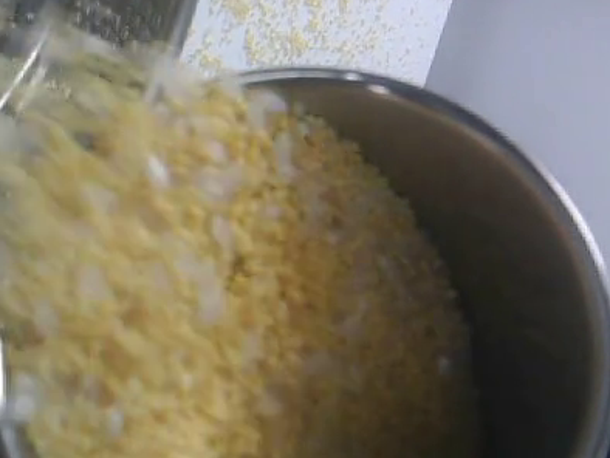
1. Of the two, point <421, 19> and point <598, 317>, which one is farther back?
Point <421, 19>
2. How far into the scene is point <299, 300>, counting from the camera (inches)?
3.6 inches
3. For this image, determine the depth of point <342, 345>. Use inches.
3.6 inches
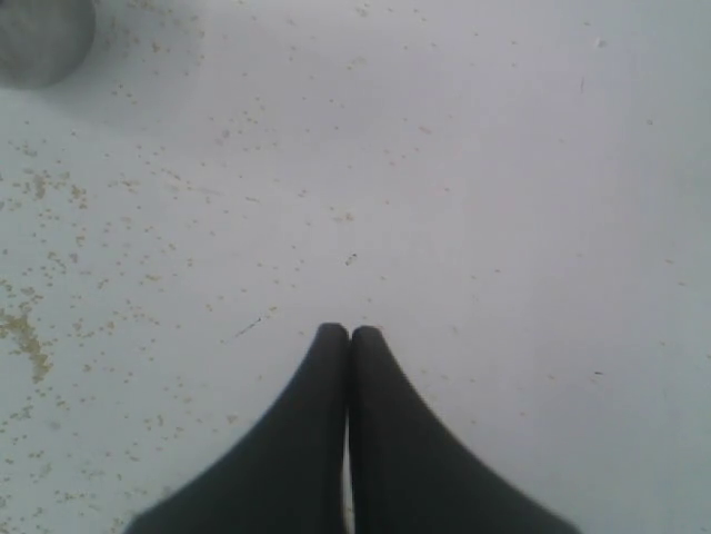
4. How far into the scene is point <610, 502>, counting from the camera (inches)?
11.1 inches
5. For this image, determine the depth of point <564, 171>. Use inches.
12.1 inches
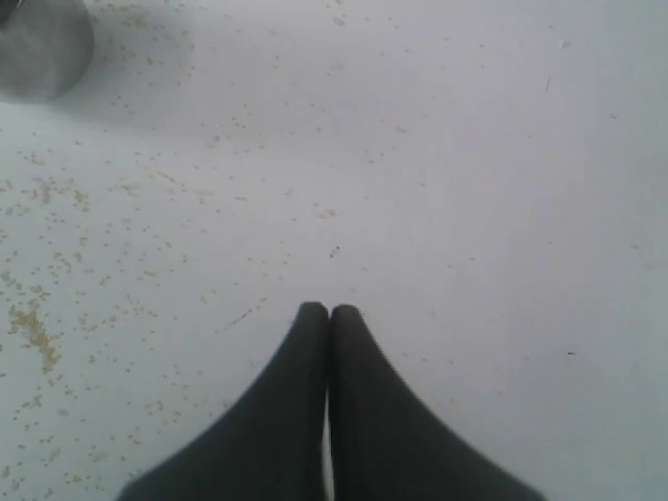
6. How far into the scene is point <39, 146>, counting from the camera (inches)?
11.8 inches
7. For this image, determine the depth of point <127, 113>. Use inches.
12.0 inches
